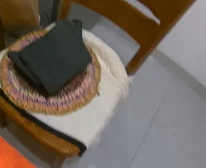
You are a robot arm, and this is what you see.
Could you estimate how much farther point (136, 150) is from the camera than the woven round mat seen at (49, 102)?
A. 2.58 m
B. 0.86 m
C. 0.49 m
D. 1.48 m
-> C
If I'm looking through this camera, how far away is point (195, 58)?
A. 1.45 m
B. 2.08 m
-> A
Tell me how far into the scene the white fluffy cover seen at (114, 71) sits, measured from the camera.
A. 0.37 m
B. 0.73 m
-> B
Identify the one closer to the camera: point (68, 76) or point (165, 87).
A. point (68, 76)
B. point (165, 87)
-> A
